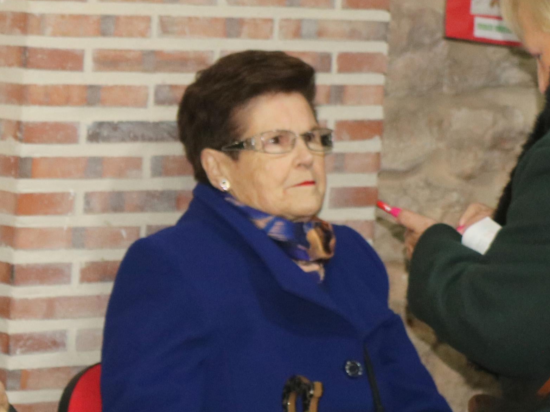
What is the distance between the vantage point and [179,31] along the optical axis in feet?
20.9

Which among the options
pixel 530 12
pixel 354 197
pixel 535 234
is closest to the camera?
pixel 535 234

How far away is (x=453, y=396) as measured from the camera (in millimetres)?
7913

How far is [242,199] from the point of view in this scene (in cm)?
602

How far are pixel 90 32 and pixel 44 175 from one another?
312mm

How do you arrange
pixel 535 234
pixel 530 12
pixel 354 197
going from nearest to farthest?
pixel 535 234, pixel 530 12, pixel 354 197

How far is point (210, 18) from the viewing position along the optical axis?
21.1 feet

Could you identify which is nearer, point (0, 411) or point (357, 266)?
point (0, 411)

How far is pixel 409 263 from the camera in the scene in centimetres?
537

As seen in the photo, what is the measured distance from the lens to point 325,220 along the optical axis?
21.8 ft

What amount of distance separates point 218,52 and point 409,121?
4.53 feet

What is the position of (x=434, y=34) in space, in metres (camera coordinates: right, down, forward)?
(0.41, -0.45, 7.79)

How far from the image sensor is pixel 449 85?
7887 millimetres

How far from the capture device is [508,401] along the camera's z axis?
491cm

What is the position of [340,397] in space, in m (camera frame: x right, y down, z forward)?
(0.13, 0.37, 5.81)

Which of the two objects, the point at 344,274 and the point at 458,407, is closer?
the point at 344,274

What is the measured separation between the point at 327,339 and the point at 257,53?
63 cm

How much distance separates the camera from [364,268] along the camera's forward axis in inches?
249

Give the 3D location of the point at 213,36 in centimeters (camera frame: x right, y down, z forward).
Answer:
(-13, -37, 645)

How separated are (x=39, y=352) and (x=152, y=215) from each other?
429 mm

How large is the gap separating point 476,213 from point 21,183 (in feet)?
3.21

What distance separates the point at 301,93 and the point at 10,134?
60cm
